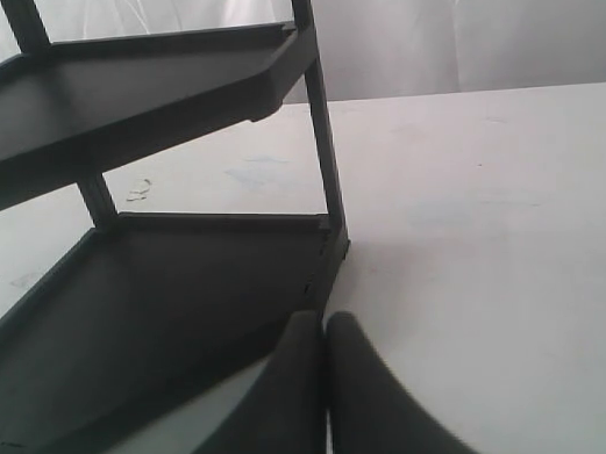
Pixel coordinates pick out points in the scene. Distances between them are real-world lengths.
pixel (527,348)–pixel (236,110) distance: 21 centimetres.
closer: pixel (446,151) or pixel (527,348): Pixel (527,348).
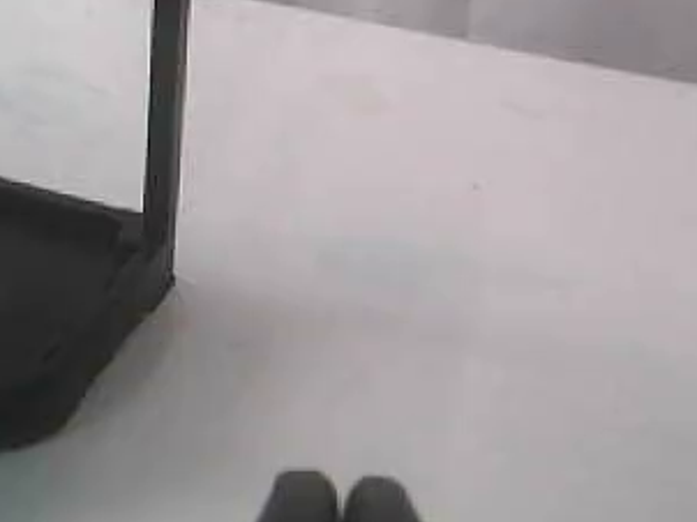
pixel (681,289)–pixel (155,315) distance: 21 centimetres.
closer: pixel (146,292) or pixel (439,218): Pixel (146,292).
